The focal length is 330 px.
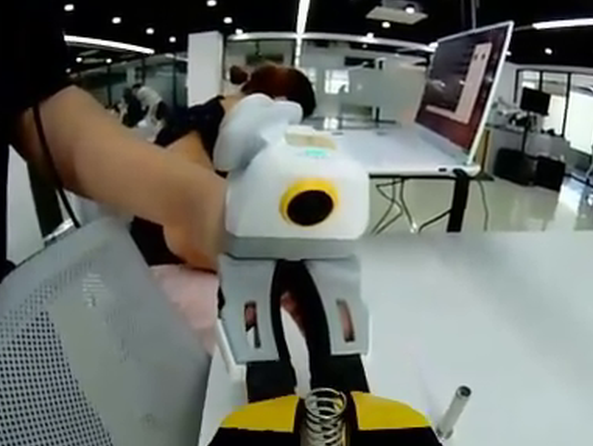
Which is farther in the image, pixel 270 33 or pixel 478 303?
pixel 270 33

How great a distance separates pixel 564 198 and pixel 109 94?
7574mm

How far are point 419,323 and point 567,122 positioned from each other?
19.944ft

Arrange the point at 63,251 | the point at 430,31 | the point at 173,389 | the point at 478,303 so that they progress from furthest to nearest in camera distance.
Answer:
the point at 430,31
the point at 478,303
the point at 173,389
the point at 63,251

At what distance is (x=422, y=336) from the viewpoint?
333 mm

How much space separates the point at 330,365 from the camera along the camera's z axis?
15.2cm

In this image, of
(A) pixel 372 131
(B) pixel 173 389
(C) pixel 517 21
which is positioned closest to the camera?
(B) pixel 173 389

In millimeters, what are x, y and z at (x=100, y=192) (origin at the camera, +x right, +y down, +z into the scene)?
(-179, -31, 264)

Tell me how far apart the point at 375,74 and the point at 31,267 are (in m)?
5.56

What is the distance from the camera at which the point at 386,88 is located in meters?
4.96

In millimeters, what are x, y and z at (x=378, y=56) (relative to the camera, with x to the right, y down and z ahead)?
(1364, -2878, 5049)

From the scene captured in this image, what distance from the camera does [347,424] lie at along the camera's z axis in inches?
3.63

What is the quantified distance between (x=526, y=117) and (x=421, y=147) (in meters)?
4.90

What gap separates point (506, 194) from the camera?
11.725 ft

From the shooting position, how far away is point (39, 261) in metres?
0.17

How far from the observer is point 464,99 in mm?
481

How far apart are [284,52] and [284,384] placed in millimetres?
5958

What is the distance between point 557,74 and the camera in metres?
4.10

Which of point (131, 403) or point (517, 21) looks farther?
point (517, 21)

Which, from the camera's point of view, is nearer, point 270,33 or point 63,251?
point 63,251

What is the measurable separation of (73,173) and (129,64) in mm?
6019

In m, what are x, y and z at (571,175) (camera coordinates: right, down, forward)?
(4.333, -0.887, 3.864)

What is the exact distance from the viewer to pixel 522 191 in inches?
148.93
